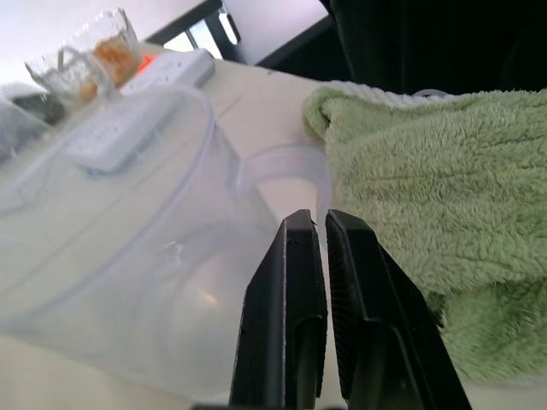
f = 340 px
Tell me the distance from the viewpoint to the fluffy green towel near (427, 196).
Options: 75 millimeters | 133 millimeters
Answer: 133 millimeters
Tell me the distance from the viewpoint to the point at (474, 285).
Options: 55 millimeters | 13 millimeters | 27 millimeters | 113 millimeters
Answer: 113 millimeters
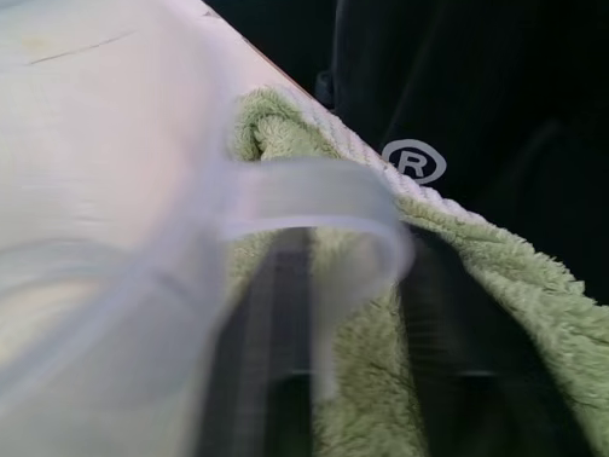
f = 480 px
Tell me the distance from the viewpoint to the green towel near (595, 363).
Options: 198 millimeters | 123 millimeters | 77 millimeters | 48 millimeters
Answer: 77 millimeters
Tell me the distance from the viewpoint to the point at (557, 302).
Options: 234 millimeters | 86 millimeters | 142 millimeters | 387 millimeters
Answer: 86 millimeters
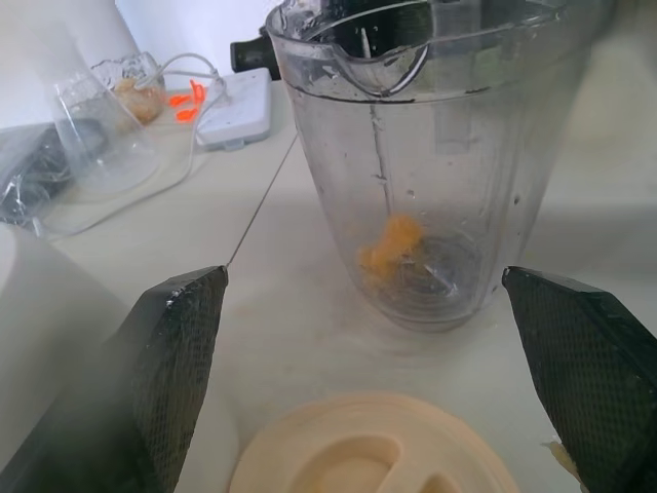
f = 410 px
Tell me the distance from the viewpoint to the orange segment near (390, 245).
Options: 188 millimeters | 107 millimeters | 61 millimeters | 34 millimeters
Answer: 188 millimeters
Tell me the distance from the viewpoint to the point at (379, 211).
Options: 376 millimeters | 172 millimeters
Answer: 172 millimeters
